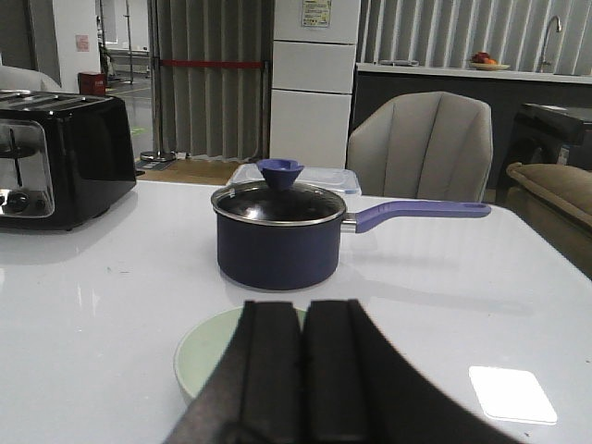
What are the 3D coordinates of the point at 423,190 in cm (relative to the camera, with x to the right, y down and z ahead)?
(46.0, -7.5, 161.2)

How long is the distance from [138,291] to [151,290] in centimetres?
1.5

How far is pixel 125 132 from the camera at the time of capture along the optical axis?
811mm

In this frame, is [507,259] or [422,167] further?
[422,167]

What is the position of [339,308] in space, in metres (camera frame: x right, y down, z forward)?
(0.011, 0.024, 0.110)

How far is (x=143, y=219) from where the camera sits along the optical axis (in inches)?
29.37

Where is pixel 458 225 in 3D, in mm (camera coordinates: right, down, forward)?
(286, 24, 793)

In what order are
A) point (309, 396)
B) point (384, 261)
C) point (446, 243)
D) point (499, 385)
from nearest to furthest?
point (309, 396)
point (499, 385)
point (384, 261)
point (446, 243)

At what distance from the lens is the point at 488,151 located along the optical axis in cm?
138.8

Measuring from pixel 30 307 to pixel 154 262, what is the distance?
15.3 cm

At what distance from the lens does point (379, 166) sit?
5.343 ft

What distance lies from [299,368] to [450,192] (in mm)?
1510

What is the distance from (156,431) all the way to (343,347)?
30.2 centimetres

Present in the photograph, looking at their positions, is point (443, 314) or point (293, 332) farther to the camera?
point (443, 314)

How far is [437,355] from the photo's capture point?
0.446 metres

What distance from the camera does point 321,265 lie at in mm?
542

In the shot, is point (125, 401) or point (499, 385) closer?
point (125, 401)

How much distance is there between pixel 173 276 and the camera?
56.7cm

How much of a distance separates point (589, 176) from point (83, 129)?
139.3 centimetres

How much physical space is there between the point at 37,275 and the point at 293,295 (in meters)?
0.311

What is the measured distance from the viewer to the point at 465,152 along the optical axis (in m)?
1.460

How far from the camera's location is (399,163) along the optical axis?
1.624m

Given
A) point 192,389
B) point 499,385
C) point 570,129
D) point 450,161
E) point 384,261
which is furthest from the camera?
point 570,129
